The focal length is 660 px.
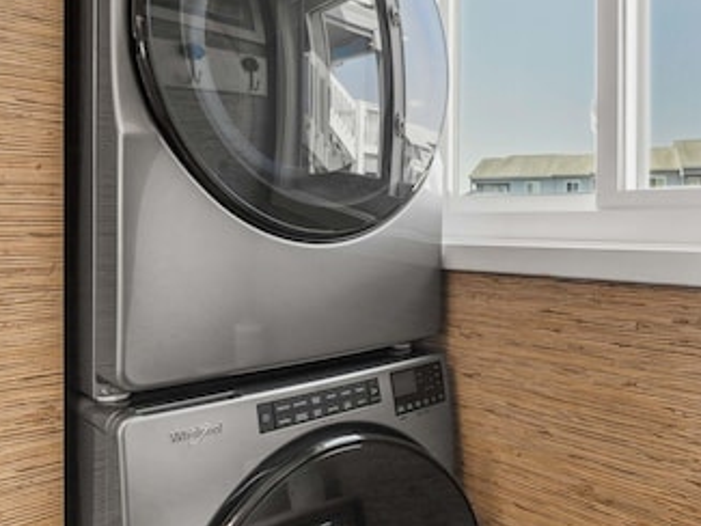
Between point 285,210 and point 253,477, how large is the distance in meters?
0.39

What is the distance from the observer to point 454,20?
1.63m

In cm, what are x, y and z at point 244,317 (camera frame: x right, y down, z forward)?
(-16, 8, 99)

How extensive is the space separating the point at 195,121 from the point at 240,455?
0.47m

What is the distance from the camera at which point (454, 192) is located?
1.64 meters

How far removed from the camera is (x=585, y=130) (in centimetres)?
138

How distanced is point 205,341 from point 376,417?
364mm

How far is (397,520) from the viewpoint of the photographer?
3.76 feet

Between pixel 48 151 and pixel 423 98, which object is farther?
pixel 423 98

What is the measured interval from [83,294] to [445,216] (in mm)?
909

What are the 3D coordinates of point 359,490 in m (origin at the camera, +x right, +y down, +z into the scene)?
(0.01, 0.36, 1.08)

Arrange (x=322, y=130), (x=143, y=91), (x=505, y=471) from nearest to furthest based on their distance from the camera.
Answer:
1. (x=143, y=91)
2. (x=322, y=130)
3. (x=505, y=471)

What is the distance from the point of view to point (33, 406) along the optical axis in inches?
36.3

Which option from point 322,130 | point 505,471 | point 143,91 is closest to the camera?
point 143,91

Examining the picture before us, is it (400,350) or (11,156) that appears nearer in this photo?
(11,156)

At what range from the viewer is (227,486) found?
3.12 ft

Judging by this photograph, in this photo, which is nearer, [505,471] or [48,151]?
[48,151]

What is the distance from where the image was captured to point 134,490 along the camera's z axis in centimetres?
88

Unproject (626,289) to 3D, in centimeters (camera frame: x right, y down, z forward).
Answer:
(47, 4, 113)

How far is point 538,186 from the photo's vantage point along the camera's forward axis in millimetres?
1464

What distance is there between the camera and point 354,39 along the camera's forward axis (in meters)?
1.10

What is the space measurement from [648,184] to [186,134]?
880 mm

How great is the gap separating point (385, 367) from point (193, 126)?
566 millimetres
